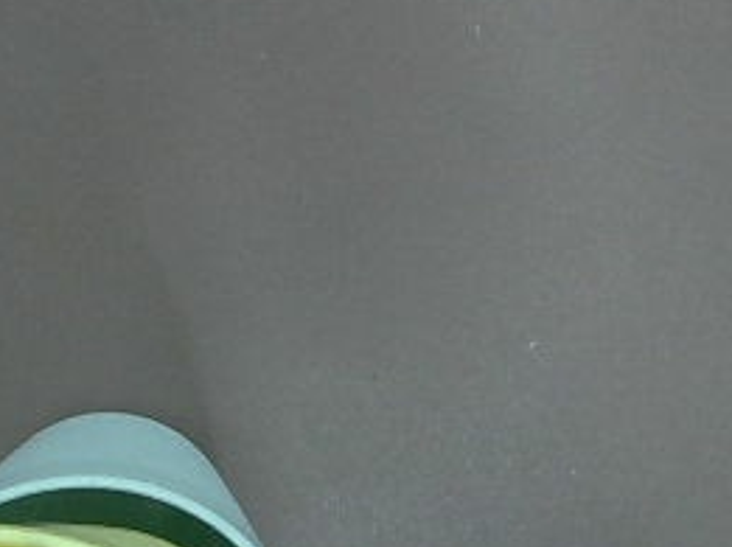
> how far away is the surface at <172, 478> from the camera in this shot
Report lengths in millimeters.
233 millimeters
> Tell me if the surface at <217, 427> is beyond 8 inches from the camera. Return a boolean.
True
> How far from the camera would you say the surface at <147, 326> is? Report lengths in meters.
0.296 meters
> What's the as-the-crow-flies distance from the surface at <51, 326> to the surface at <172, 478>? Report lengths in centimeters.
7.5 centimeters
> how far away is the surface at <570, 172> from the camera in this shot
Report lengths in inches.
12.0 inches
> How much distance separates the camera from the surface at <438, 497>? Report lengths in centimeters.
31.2 centimeters
